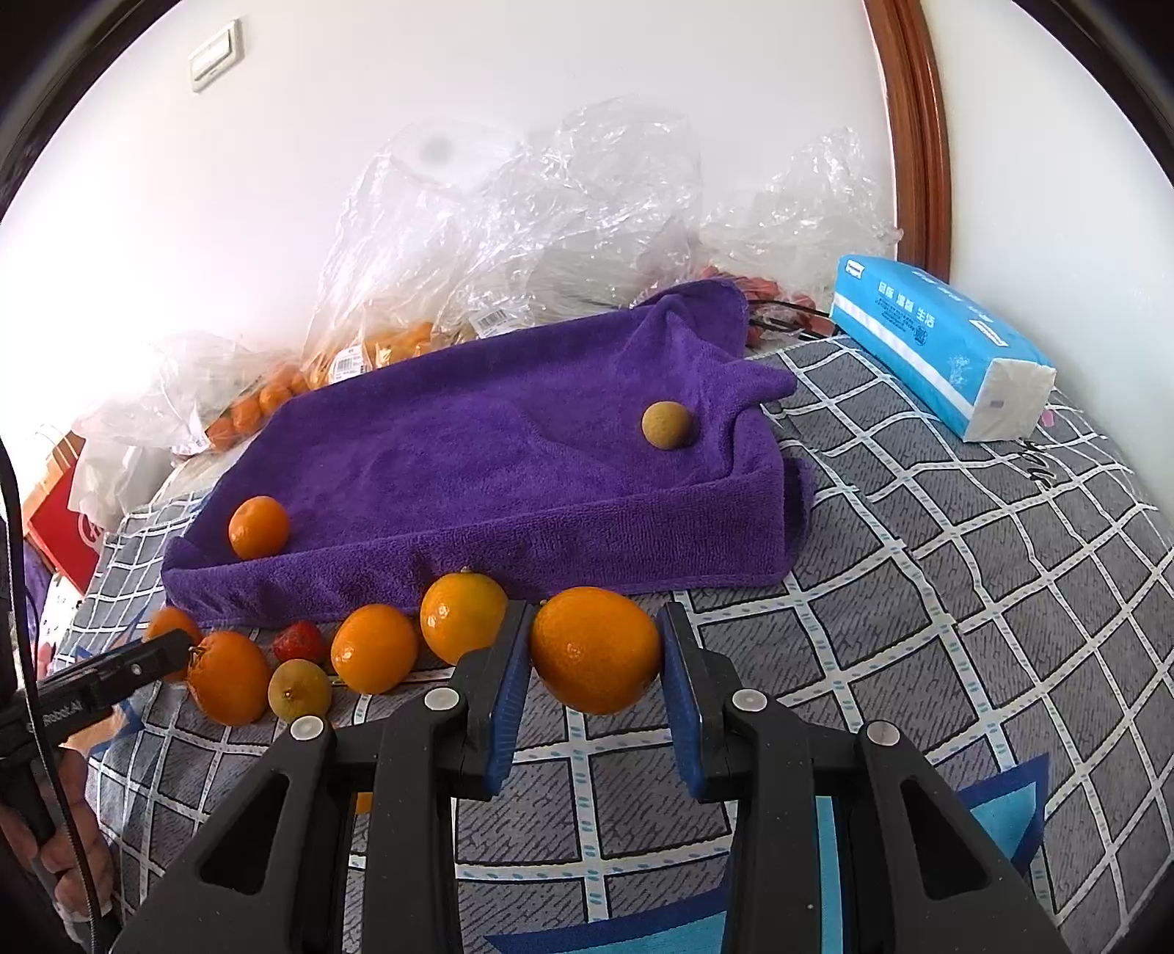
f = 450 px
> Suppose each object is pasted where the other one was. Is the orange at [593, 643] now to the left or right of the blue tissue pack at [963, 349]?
right
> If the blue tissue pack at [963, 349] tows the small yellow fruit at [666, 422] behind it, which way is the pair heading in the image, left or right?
right
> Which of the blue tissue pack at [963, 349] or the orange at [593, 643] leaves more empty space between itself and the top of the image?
the orange
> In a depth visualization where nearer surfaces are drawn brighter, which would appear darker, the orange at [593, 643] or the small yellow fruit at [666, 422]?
the small yellow fruit
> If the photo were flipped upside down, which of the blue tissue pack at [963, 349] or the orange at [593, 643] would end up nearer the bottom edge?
the blue tissue pack
